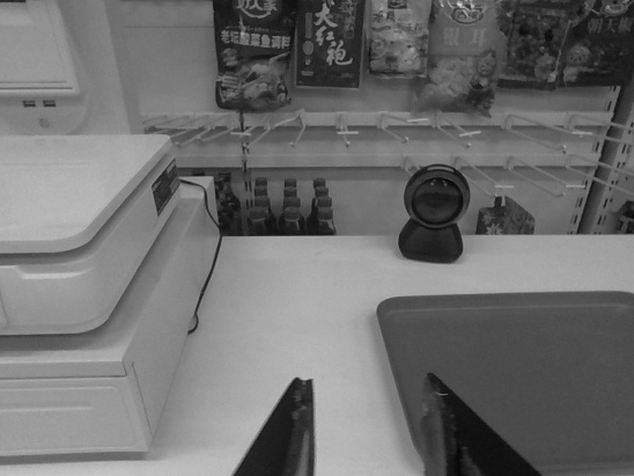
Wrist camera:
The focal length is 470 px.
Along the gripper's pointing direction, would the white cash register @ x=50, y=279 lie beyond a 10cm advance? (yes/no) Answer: Yes.
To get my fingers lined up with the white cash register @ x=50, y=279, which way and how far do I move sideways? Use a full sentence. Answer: To be in line with the white cash register @ x=50, y=279, the fingertips should slide 18.2cm left.
